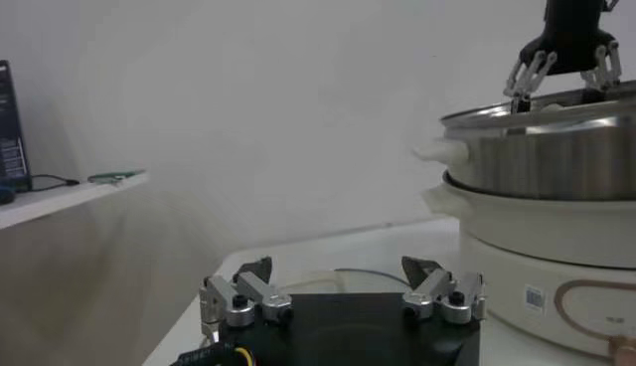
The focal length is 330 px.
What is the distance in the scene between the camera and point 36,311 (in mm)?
818

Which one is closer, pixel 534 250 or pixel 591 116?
pixel 591 116

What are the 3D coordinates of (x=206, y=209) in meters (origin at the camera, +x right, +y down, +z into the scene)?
(-0.256, 0.052, 0.726)

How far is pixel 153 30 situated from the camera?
652mm

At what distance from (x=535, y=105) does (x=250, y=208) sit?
1.804 feet

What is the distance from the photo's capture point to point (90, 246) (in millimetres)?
768

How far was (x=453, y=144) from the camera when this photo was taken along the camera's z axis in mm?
336

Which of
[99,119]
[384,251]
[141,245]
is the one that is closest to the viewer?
[384,251]

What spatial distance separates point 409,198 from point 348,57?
31.1 cm

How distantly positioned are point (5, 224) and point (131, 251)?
1.335 ft

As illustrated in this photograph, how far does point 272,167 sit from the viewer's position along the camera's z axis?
0.694 m

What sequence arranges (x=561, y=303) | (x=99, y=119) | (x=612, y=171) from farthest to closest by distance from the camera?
(x=99, y=119), (x=561, y=303), (x=612, y=171)

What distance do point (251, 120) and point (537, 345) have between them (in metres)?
0.582

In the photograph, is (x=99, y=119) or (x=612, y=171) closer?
(x=612, y=171)

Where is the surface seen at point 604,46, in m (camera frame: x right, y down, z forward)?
(0.313, -0.154, 0.357)

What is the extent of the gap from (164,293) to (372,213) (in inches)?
20.97

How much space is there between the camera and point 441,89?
63.3 centimetres

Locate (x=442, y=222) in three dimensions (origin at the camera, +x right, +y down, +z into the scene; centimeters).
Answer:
(24.7, 7.3, 66.1)

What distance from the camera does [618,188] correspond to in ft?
0.768

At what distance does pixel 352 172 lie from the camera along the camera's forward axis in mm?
683

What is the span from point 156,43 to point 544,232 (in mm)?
726

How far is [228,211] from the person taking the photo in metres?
0.723

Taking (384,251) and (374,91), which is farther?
(374,91)
